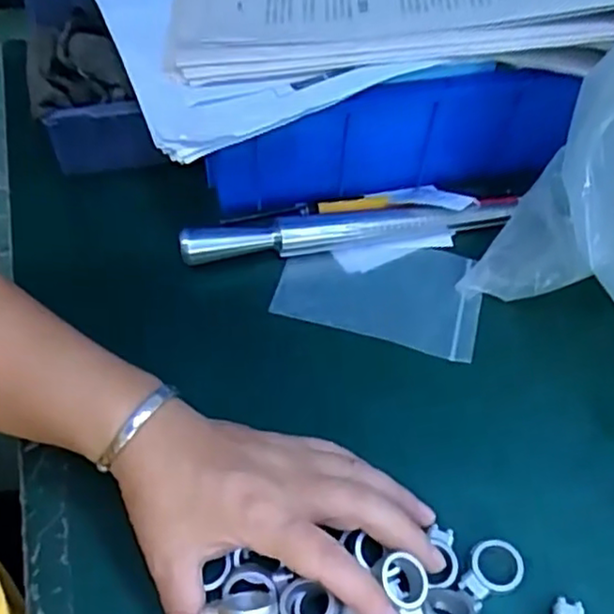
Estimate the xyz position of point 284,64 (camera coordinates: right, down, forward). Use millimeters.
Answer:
(-12, -130, 384)

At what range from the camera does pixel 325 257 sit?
1.430 feet

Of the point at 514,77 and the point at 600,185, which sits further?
the point at 514,77

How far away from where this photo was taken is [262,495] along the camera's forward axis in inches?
11.44

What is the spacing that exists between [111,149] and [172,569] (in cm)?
28.6

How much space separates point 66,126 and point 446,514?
0.333 m

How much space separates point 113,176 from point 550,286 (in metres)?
0.298

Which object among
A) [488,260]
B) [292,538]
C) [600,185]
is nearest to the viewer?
[292,538]

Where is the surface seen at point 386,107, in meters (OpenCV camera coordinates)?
(0.046, -0.112, 0.403)

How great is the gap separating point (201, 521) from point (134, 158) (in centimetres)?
27.0

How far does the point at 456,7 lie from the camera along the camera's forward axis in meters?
0.384

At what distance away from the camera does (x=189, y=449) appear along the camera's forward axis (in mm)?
298

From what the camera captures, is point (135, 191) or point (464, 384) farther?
point (135, 191)

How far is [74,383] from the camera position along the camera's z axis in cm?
30.6

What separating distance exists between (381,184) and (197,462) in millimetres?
248

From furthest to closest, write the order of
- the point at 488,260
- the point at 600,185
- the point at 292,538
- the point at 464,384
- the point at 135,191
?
the point at 135,191 > the point at 488,260 > the point at 464,384 > the point at 600,185 > the point at 292,538

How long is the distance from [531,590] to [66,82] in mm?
411

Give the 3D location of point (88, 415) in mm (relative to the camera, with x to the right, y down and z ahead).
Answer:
(-101, 51, 302)

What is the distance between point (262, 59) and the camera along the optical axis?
1.270 ft

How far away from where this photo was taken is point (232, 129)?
35.4 cm

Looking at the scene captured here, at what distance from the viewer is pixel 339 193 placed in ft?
1.498

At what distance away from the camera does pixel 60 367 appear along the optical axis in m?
0.310
